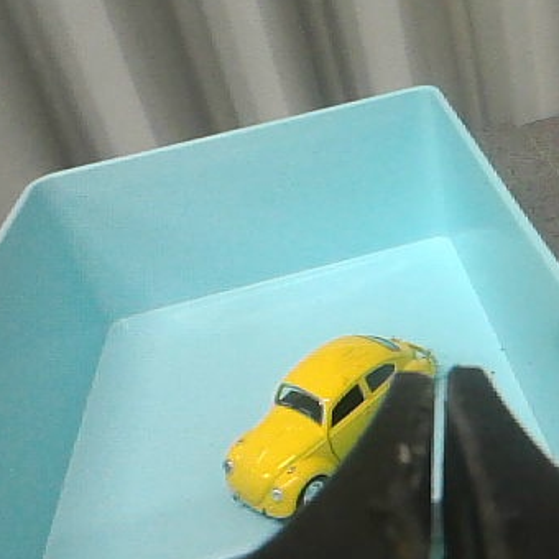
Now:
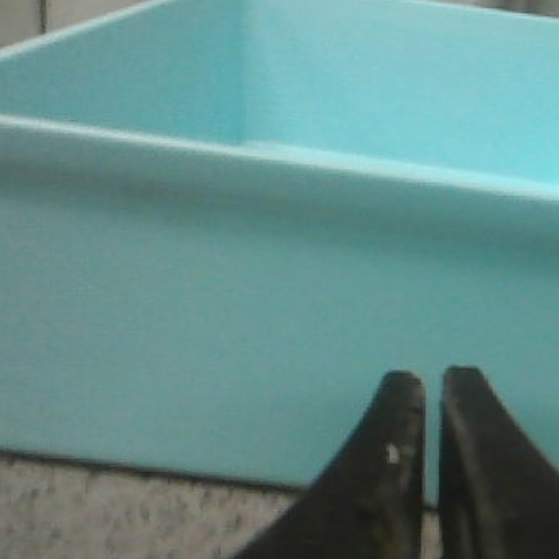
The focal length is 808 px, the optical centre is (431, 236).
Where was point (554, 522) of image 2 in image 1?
on the gripper
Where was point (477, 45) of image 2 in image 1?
[288, 152]
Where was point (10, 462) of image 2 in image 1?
out of view
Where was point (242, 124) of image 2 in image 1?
[104, 308]
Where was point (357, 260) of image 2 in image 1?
out of view
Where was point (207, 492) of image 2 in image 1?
out of view
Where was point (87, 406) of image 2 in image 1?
out of view
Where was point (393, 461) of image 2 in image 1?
on the gripper
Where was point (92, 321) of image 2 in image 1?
out of view
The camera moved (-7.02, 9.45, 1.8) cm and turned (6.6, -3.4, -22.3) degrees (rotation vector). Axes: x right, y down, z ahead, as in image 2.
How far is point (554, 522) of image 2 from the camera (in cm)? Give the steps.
Same point in image 1: it moves with the camera, so can't triangulate
Depth ≈ 7.4 cm
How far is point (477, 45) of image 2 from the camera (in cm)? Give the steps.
Same point in image 1: (288, 152)
Lens distortion: small
Corrected for the turn = (288, 152) rotated by (-6.6, 3.4, 22.3) degrees = (361, 205)
Shift in y = 205 - 45 = 160 px
Pixels from centre = 205 - 236 = -31 px
Depth = (focal length * move down - pixels from centre * move ahead) / shift = (808 * 9.45 - (-31) * 1.8) / 160 = (7635.6 - (-55.8)) / 160 = 7691.4 / 160 = 48.1 cm
